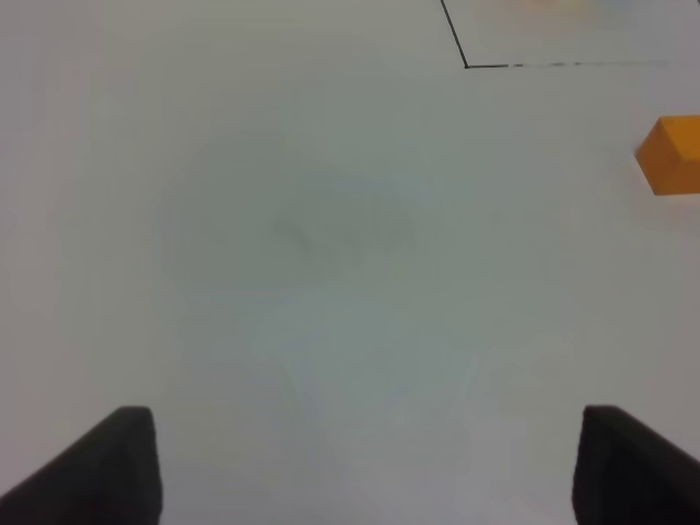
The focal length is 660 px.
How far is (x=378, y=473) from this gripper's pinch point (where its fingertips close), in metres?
0.205

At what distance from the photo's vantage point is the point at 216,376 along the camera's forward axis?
1.116ft

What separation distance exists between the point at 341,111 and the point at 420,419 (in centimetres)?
23.6

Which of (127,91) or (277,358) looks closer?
(277,358)

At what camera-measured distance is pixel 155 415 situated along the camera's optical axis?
0.325m

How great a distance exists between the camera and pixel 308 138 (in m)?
0.454

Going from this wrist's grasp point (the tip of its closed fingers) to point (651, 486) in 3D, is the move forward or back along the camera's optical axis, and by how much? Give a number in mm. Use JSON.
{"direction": "back", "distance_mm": 27}

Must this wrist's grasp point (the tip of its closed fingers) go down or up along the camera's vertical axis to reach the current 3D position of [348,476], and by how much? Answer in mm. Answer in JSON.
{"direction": "down", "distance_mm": 69}

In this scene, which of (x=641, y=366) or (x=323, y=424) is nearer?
(x=323, y=424)

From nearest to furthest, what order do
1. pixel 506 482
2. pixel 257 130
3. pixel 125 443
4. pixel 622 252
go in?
pixel 125 443, pixel 506 482, pixel 622 252, pixel 257 130

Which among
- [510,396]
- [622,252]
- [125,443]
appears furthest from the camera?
[622,252]

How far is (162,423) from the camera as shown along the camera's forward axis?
0.322 m

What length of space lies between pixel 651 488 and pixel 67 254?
351 millimetres

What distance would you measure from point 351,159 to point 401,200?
0.048m

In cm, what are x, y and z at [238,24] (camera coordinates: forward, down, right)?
(52.2, -18.9, -9.1)

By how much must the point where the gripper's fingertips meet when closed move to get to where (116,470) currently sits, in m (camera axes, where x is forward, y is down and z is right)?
(-0.023, 0.001, -0.040)

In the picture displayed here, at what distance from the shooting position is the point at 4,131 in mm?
433

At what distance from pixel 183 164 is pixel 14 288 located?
126mm

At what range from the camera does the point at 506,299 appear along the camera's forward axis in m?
0.387

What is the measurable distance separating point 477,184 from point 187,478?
0.257m

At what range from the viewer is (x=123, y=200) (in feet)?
1.333

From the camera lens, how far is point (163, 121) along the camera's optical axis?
45.1 cm

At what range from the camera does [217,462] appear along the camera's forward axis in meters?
0.313

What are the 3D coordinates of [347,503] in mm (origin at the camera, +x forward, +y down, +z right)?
(307, 109, -4)

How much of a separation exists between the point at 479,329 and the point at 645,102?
0.256 meters

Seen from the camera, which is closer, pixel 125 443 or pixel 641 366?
pixel 125 443

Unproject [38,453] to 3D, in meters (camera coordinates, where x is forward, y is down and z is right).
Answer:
(0.307, 0.086, -0.145)
